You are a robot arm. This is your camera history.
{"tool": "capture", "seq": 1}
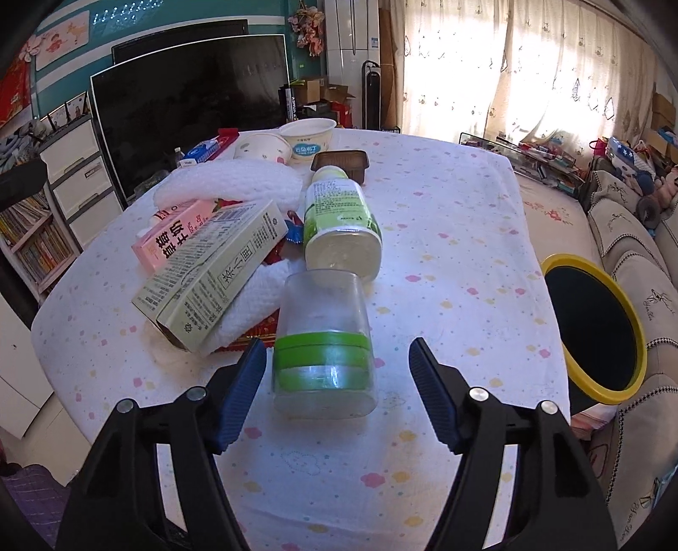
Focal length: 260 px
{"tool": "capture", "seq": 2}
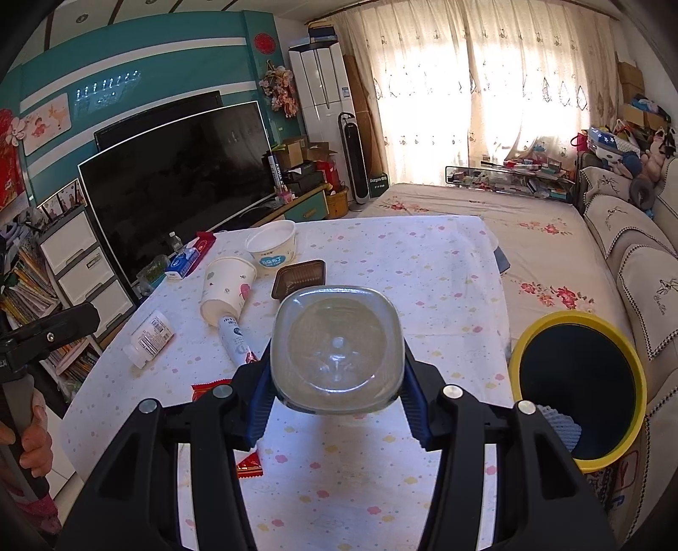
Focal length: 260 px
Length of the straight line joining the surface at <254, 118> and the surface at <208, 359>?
2.04 m.
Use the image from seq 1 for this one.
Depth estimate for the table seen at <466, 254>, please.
0.21 m.
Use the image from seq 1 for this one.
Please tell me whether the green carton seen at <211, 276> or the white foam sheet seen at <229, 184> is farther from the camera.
The white foam sheet.
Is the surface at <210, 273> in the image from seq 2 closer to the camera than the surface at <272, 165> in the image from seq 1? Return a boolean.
False
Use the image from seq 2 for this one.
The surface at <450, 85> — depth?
1.83 m.
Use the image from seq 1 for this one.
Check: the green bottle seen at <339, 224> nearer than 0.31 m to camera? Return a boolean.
True
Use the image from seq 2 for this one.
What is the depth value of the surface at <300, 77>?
1.94 m.
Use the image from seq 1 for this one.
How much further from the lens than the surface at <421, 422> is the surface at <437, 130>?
2.14 m.
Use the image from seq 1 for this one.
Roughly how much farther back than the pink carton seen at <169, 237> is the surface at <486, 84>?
1.50 m.
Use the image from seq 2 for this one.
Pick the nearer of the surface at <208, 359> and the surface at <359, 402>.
The surface at <359, 402>.
